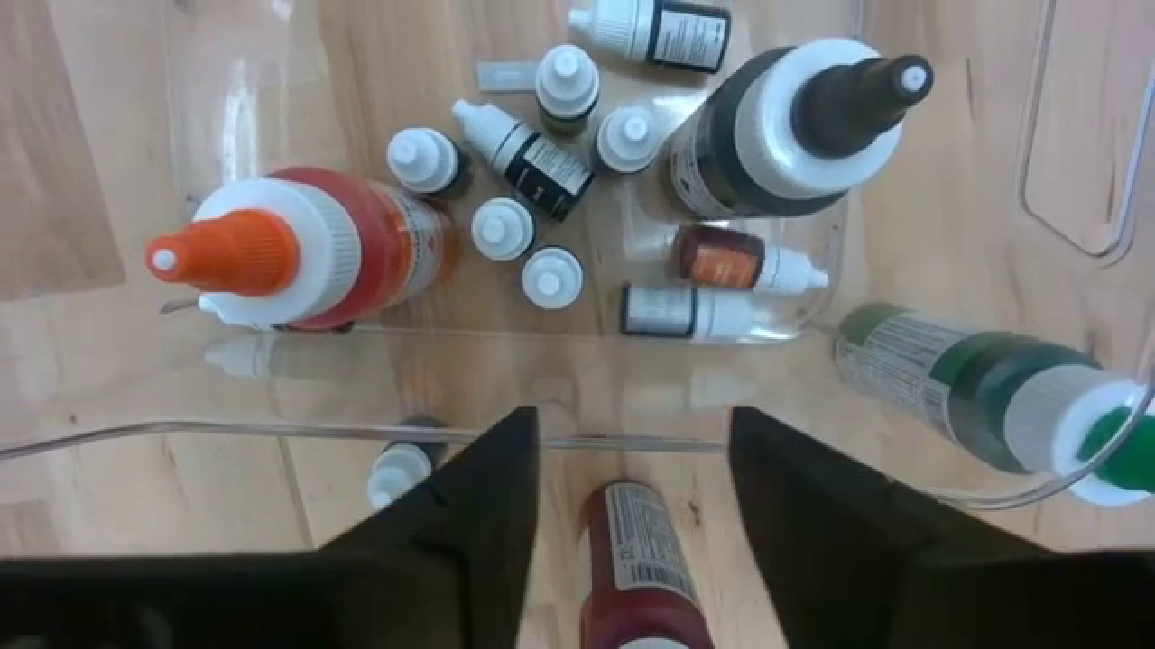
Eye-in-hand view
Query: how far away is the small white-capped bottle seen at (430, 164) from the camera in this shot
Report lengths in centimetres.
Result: About 15.6 cm from the camera.
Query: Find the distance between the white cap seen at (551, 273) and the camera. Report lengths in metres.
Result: 0.162 m.
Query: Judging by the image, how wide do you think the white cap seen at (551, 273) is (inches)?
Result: The white cap seen at (551, 273): about 0.7 in.
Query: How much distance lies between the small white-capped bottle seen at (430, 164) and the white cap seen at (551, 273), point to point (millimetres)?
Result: Approximately 43 mm.
